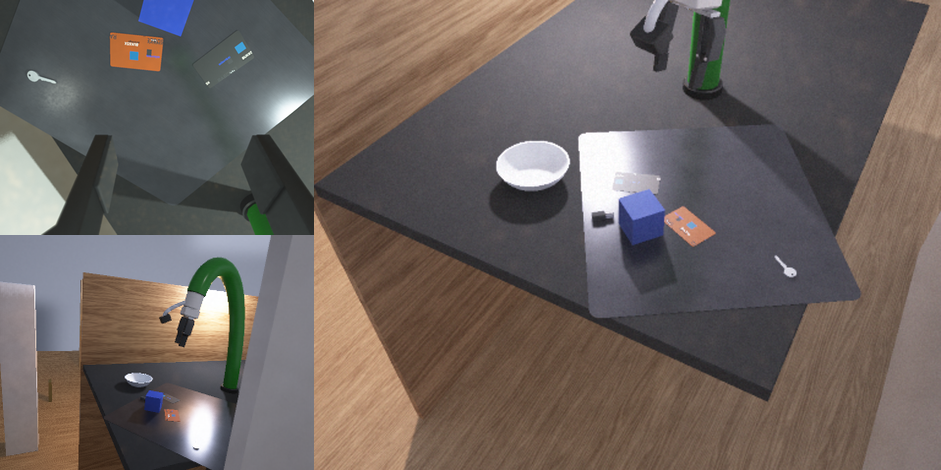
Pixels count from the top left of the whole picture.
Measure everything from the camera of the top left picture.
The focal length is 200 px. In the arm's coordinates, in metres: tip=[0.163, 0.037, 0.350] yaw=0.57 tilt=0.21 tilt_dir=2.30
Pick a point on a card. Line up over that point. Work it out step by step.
Card: pixel (135, 51)
Going straight down, the gripper lands at: (170, 57)
Gap right in the image ≈ -0.058 m
Gap up in the image ≈ 0.008 m
Image right, in the arm's axes = (cos(yaw), sin(yaw)) = (cos(0.57), sin(0.57)) = (0.842, 0.540)
Image up, in the arm's axes = (-sin(yaw), cos(yaw)) = (-0.540, 0.842)
Move = gap right * image right + gap up * image up = -0.058 * (0.842, 0.540) + 0.008 * (-0.540, 0.842) = (-0.053, -0.025) m
New position = tip + move = (0.163, 0.037) + (-0.053, -0.025) = (0.110, 0.012) m
Length of the move = sqrt((-0.053)^2 + (-0.025)^2) = 0.059 m
Already lined up (within 0.02 m)? 0.059 >= 0.02, so no
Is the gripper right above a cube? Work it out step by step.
Cube: pixel (166, 14)
Going straight down, the gripper lands at: (170, 57)
Gap right in the image ≈ -0.008 m
Gap up in the image ≈ 0.062 m
Image right, in the arm's axes = (cos(yaw), sin(yaw)) = (cos(0.57), sin(0.57)) = (0.842, 0.540)
Image up, in the arm's axes = (-sin(yaw), cos(yaw)) = (-0.540, 0.842)
Move = gap right * image right + gap up * image up = -0.008 * (0.842, 0.540) + 0.062 * (-0.540, 0.842) = (-0.040, 0.048) m
New position = tip + move = (0.163, 0.037) + (-0.040, 0.048) = (0.123, 0.085) m
Length of the move = sqrt((-0.040)^2 + 0.048^2) = 0.062 m
Lined up (within 0.02 m)? 0.062 >= 0.02, so no
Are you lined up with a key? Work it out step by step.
Key: pixel (37, 77)
Going straight down, the gripper lands at: (170, 57)
Gap right in the image ≈ -0.238 m
Gap up in the image ≈ -0.035 m
Image right, in the arm's axes = (cos(yaw), sin(yaw)) = (cos(0.57), sin(0.57)) = (0.842, 0.540)
Image up, in the arm's axes = (-sin(yaw), cos(yaw)) = (-0.540, 0.842)
Move = gap right * image right + gap up * image up = -0.238 * (0.842, 0.540) + (-0.035) * (-0.540, 0.842) = (-0.181, -0.158) m
New position = tip + move = (0.163, 0.037) + (-0.181, -0.158) = (-0.018, -0.121) m
Length of the move = sqrt((-0.181)^2 + (-0.158)^2) = 0.240 m
Lined up (within 0.02 m)? 0.240 >= 0.02, so no
